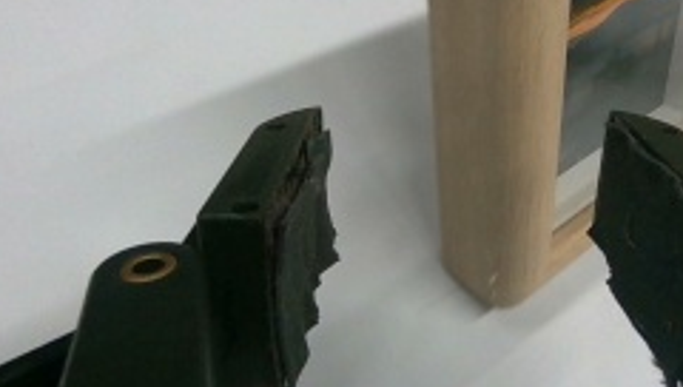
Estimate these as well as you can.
Of the spot at (348, 325) and the spot at (138, 345), the camera is closer to the spot at (138, 345).
distance from the spot at (348, 325) to the spot at (38, 274) is roughly 0.086 meters
The Euclidean distance from the spot at (320, 61) to the spot at (456, 61) measures 0.101 meters.
The camera is separated from the spot at (456, 61) by 0.143 meters.
The camera's distance to the spot at (436, 320) comes out to 0.182 meters.
The spot at (38, 274) has a depth from the camera of 0.181 meters.
From the viewpoint of this photo, the spot at (152, 155) is 0.206 meters away.
